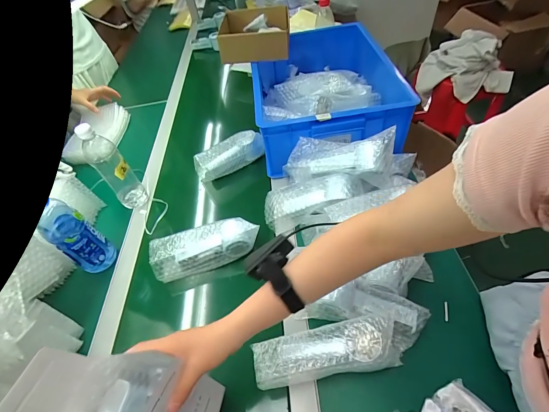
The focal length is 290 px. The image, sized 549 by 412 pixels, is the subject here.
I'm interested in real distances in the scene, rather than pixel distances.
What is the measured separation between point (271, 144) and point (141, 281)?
0.459 meters

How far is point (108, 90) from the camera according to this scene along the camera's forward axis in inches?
36.37

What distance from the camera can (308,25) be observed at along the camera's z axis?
115.6 centimetres

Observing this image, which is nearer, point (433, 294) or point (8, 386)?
point (8, 386)

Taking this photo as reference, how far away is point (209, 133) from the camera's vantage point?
1.547 m

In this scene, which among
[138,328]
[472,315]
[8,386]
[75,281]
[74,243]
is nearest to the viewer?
[8,386]

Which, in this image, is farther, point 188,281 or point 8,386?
point 188,281

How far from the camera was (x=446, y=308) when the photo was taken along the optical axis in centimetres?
49.3

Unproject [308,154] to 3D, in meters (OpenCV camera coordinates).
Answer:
(0.072, -0.107, 0.619)

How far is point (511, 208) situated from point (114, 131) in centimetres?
100.5

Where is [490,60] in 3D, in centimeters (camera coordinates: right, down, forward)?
(85.2, -57.2, 116.0)

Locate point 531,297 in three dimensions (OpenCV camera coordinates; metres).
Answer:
(0.331, 0.118, 0.378)

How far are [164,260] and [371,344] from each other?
0.383m

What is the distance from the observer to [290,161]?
0.627 metres

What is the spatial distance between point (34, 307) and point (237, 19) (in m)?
0.876

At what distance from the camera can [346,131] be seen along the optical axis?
0.633 meters

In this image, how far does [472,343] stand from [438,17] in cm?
229.7

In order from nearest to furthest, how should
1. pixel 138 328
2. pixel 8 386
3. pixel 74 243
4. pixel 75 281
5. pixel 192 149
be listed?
pixel 8 386
pixel 74 243
pixel 75 281
pixel 138 328
pixel 192 149

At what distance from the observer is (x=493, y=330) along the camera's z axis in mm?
404

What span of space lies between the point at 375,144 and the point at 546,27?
214.0 centimetres

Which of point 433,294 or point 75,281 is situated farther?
point 75,281

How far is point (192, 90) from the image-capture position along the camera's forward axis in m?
1.452

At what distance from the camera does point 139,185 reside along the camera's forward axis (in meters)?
0.733
